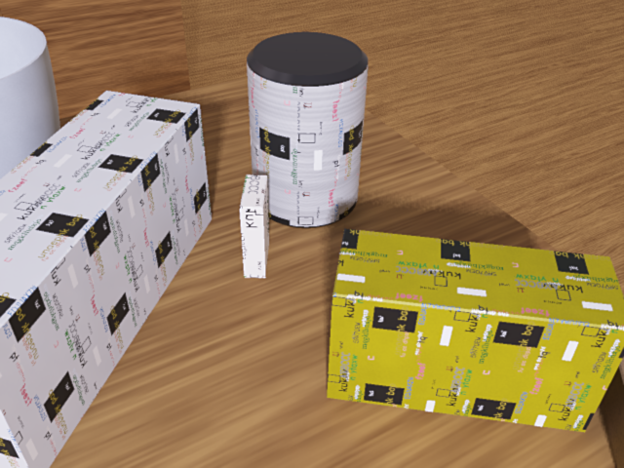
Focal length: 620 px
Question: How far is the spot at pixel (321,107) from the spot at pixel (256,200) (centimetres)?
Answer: 6.6

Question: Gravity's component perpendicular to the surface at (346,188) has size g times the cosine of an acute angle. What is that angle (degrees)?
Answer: 90

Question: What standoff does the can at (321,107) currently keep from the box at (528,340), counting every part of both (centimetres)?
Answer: 8.8

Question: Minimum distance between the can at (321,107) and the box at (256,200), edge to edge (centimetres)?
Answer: 1.8

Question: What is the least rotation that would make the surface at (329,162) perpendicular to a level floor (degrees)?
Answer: 0

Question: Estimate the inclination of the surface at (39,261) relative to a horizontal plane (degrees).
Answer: 0

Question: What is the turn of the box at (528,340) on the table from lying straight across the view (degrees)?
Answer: 8

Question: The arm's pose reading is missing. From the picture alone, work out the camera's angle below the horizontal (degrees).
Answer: 39

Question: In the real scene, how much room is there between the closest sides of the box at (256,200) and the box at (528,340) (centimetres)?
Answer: 5.9

